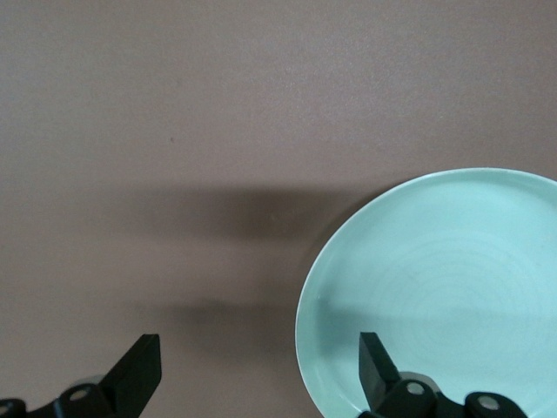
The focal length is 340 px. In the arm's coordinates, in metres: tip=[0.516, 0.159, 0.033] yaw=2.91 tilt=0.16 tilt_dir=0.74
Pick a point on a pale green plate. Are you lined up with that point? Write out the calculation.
Pale green plate: pixel (441, 267)
Going straight down, the gripper lands at: (269, 301)
Error right in the picture ≈ 0.098 m
Error up in the picture ≈ 0.023 m
Picture right, in the arm's axes = (cos(yaw), sin(yaw)) = (cos(2.91), sin(2.91)) = (-0.973, 0.230)
Picture up, in the arm's axes = (-sin(yaw), cos(yaw)) = (-0.230, -0.973)
Move = error right × picture right + error up × picture up = 0.098 × (-0.973, 0.230) + 0.023 × (-0.230, -0.973) = (-0.101, 0.000) m
Goal = tip + move = (0.516, 0.159) + (-0.101, 0.000) = (0.415, 0.159) m
Distance to move = √((-0.101)² + 0.000²) = 0.101 m
Lined up (within 0.02 m)? 0.101 ≥ 0.02, so no
